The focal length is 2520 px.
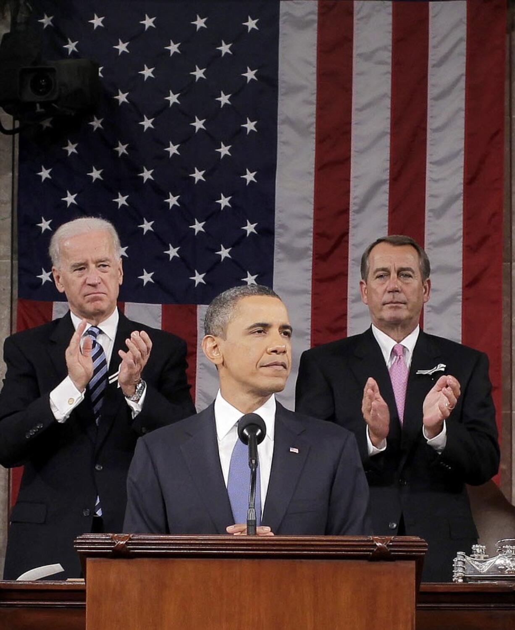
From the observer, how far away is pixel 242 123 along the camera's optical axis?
13750 millimetres

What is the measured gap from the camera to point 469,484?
10.4m

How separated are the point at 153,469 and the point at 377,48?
6052 millimetres

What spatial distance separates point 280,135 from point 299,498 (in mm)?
5988

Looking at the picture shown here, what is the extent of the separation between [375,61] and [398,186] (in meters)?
0.71

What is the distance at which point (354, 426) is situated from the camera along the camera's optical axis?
10109mm

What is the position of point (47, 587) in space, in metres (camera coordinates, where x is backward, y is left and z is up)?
(-7.93, 0.66, -0.86)

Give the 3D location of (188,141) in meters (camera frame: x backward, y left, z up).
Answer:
(-13.69, 0.37, 0.94)

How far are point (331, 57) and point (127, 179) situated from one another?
4.27 feet

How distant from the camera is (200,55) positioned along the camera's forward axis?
13.7 metres

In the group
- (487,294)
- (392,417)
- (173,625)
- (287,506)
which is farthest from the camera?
(487,294)

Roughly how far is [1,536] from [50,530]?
3354 millimetres

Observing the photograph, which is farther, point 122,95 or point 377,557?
point 122,95

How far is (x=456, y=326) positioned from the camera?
43.5 feet

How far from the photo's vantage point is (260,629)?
19.8 ft

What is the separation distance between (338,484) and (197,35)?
6.08 m

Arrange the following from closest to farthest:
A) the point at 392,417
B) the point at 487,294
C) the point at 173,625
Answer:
the point at 173,625 < the point at 392,417 < the point at 487,294

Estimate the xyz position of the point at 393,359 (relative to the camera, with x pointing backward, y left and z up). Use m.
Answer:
(-10.65, -0.58, -0.19)

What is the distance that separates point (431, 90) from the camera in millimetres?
13680

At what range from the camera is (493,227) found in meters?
13.4

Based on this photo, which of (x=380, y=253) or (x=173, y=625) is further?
(x=380, y=253)

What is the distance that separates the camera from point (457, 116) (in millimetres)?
13609

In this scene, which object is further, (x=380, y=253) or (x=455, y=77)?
(x=455, y=77)
